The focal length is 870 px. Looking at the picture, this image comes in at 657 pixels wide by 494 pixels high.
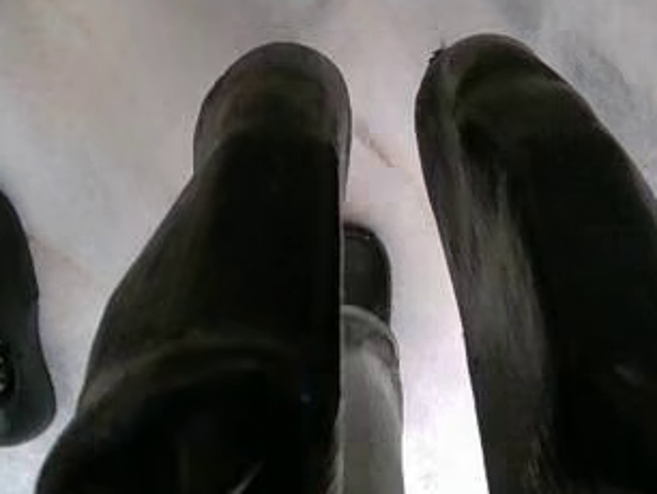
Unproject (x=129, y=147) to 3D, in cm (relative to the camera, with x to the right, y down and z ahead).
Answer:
(-14.6, -7.4, 63.5)

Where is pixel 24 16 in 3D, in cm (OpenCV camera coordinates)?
(-22.2, -16.9, 62.6)

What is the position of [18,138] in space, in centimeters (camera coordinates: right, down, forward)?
(-22.8, -8.1, 63.7)

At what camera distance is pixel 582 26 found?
60.9 cm

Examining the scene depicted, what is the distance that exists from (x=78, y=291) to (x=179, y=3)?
0.739 feet

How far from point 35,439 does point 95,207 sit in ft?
0.593

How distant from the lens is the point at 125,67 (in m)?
0.628

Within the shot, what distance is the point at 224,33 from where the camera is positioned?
2.040 ft

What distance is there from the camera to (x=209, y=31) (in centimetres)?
62.2

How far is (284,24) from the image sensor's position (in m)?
0.619

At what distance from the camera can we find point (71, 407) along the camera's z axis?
2.164ft

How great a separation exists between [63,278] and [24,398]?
9.1 centimetres

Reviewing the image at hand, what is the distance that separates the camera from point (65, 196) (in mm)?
642

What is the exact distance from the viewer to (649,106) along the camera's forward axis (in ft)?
2.019

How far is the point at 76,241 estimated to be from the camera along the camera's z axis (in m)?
0.646
